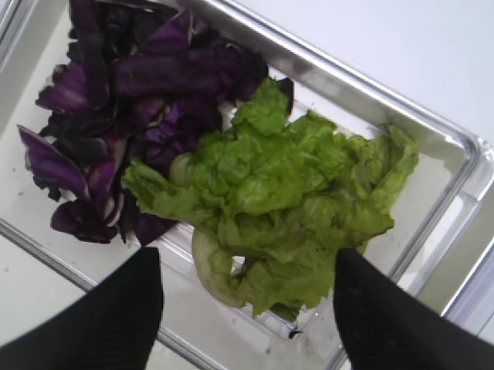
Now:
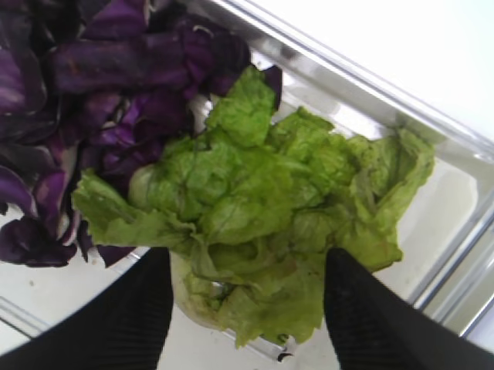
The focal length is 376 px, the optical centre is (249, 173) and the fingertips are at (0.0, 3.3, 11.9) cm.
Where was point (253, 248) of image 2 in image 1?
[271, 222]
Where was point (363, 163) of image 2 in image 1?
[361, 157]
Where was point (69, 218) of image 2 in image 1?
[114, 201]
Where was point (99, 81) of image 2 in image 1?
[149, 86]
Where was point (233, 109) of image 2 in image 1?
[254, 110]
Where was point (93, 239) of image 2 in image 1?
[141, 208]
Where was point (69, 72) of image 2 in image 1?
[126, 78]
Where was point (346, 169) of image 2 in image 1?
[347, 162]
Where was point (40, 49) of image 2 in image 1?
[107, 59]
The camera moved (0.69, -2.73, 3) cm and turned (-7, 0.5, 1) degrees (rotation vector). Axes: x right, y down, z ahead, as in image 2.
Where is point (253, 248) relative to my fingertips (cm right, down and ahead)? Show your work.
Same point in image 1: (271, 222)
Lens distortion: small
Corrected for the turn = (271, 222) rotated by (7, -0.5, -1) degrees = (268, 175)
Parallax in y = 175 − 248 = -73 px
Pixels from centre = 175 − 173 = 2 px
Depth = (focal length × move down − pixels from centre × move ahead) / parallax = (376 × (-2.73) − 2 × 3) / (-73) = (-1026.48 − 6) / (-73) = -1032.48 / (-73) = 14.1 cm
Right of the camera = (x − centre x) × depth / focal length = (253 − 249) × 14.1 / 376 = 0.1 cm
Down from the camera = (y − centre y) × depth / focal length = (248 − 173) × 14.1 / 376 = 2.8 cm
Offset = (right, down, depth) − fingertips = (0.1, 2.8, 14.1) − (0.0, 3.3, 11.9) = (0.1, -0.5, 2.2) cm
Between the fingers? no
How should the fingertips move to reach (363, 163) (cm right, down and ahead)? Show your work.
Same point in image 1: (361, 157)
Lens distortion: small
Corrected for the turn = (361, 157) rotated by (7, -0.5, -1) degrees = (358, 109)
Parallax in y = 109 − 163 = -54 px
Pixels from centre = 109 − 173 = -64 px
Depth = (focal length × move down − pixels from centre × move ahead) / parallax = (376 × (-2.73) − (-64) × 3) / (-54) = (-1026.48 − (-192)) / (-54) = -834.48 / (-54) = 15.5 cm
Right of the camera = (x − centre x) × depth / focal length = (363 − 249) × 15.5 / 376 = 4.7 cm
Down from the camera = (y − centre y) × depth / focal length = (163 − 173) × 15.5 / 376 = -0.4 cm
Offset = (right, down, depth) − fingertips = (4.7, -0.4, 15.5) − (0.0, 3.3, 11.9) = (4.7, -3.7, 3.6) cm
Between the fingers? no
